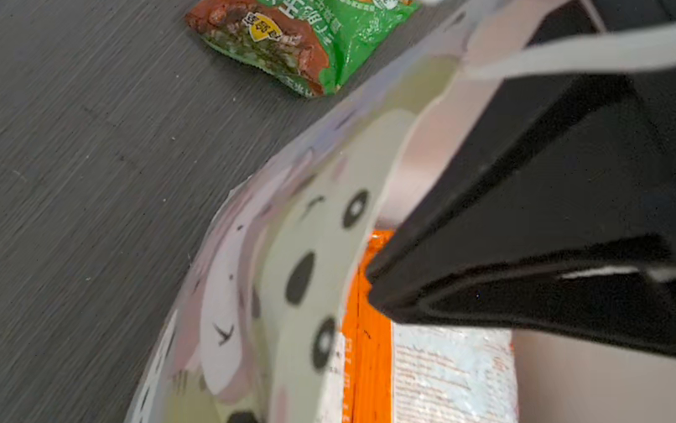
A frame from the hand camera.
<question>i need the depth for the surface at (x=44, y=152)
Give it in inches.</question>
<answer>Approx. 14 inches.</answer>
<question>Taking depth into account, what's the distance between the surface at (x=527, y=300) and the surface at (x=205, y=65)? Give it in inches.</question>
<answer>Approx. 13 inches.</answer>
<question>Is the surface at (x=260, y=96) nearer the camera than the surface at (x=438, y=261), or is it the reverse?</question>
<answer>The surface at (x=438, y=261).</answer>
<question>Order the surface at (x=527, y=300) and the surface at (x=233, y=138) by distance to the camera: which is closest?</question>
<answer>The surface at (x=527, y=300).</answer>
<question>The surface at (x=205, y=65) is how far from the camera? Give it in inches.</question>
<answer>Approx. 16 inches.</answer>
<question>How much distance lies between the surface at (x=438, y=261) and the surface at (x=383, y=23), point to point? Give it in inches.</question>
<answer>Approx. 13 inches.</answer>
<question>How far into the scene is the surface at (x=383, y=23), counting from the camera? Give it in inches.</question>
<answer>Approx. 16 inches.</answer>
